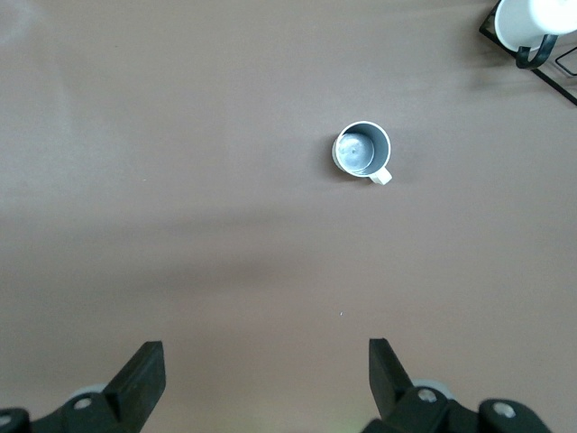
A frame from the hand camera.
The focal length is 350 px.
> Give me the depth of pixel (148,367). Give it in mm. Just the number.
133
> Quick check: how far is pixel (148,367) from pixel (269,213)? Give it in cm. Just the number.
50.9
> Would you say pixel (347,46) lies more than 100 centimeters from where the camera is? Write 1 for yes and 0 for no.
0
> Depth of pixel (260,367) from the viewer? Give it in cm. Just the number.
68.7
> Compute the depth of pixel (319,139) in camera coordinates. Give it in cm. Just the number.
61.5
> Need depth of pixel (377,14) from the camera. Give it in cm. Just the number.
57.9
